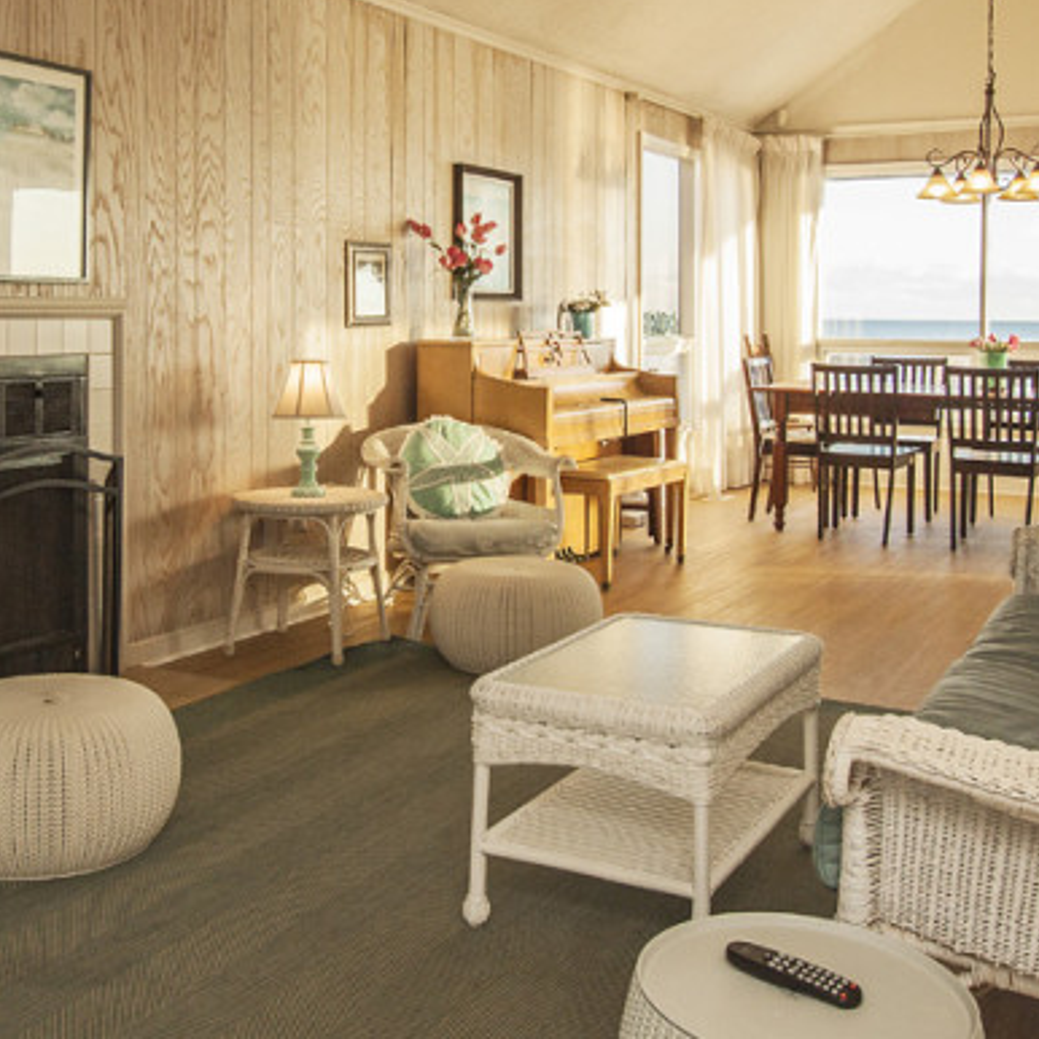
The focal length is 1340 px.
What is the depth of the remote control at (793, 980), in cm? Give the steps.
Edges: (724, 948), (863, 1000)
True size parallel to the image plane ≈ 16.6 cm
Apparent size = sqrt((863 - 724)^2 + (1000 - 948)^2) = 148 px
Distance = focal length * true size / apparent size = 1340 * 16.6 / 148 = 150.3 cm
